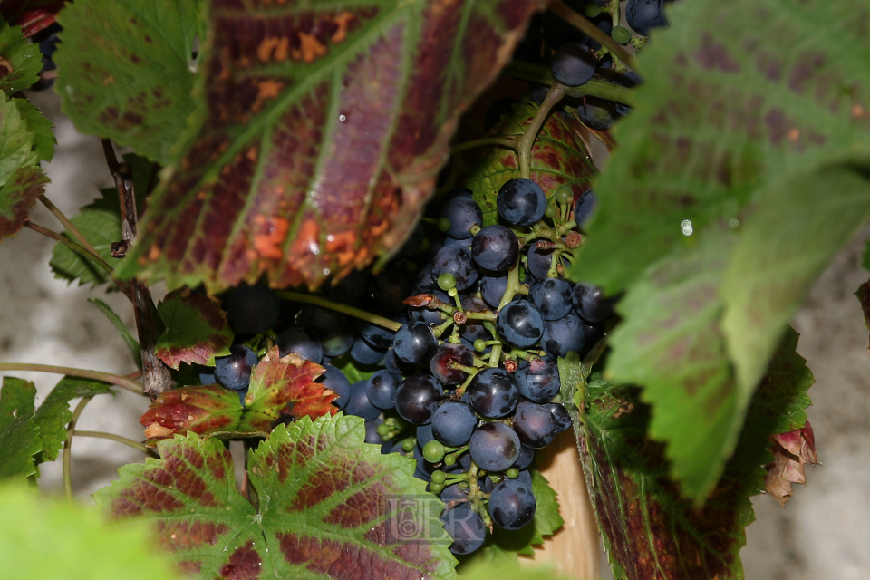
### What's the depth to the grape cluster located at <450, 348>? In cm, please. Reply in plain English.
It's 24.2 centimeters away.

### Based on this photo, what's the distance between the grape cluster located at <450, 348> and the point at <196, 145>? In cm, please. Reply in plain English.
Somewhere around 9.8 centimeters.

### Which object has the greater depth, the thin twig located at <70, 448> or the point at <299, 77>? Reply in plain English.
The thin twig located at <70, 448> is more distant.

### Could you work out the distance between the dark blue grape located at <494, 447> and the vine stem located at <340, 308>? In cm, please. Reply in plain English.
Best guess: 5.8 centimeters.

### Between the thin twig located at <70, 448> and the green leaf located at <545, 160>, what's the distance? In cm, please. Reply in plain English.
I'd say 17.4 centimeters.

